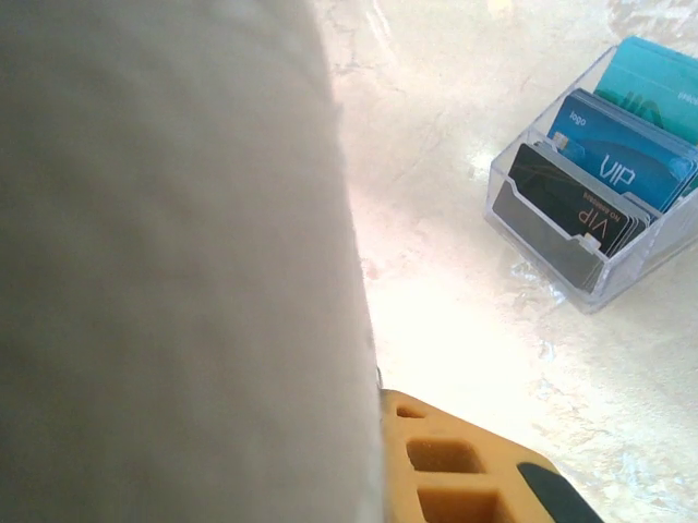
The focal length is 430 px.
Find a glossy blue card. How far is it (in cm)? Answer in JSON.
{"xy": [640, 160], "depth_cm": 23.3}
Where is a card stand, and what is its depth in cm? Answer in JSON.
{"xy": [592, 278], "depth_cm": 24.4}
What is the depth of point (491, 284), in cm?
29.8
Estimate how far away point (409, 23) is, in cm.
49.0
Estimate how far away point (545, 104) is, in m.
0.346
